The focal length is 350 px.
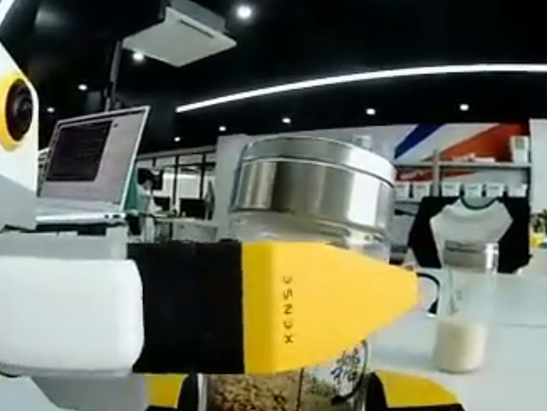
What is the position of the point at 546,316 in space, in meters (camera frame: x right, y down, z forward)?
(0.435, 0.174, 0.421)

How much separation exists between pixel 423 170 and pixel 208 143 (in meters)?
3.497

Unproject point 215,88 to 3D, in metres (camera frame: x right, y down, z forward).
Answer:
(-0.867, -1.759, 5.056)

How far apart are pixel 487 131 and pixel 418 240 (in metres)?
4.361

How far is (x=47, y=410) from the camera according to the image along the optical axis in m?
0.171

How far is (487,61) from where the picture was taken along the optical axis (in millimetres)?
3384

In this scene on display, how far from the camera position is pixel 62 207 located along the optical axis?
682 mm

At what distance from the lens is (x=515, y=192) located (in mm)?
3982

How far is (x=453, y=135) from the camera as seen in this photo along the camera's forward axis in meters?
4.793

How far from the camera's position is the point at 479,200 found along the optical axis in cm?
111.0

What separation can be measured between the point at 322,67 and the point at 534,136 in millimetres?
3139

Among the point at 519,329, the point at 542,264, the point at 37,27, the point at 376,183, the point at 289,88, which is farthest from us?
the point at 289,88

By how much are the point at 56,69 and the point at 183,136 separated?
5.363 metres

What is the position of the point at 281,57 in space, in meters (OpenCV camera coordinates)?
(0.088, -1.840, 4.148)

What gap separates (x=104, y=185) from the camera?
2.302 ft

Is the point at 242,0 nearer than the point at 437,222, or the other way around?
the point at 437,222

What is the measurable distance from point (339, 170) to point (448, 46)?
414.9 cm

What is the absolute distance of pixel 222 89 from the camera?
5043mm

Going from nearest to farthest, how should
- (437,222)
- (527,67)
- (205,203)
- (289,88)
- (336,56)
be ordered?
(437,222) → (527,67) → (336,56) → (289,88) → (205,203)

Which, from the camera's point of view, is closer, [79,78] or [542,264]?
[542,264]

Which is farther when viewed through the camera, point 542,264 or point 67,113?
point 67,113

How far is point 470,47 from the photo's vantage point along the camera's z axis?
10.581 feet

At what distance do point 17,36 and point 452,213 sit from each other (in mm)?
4753
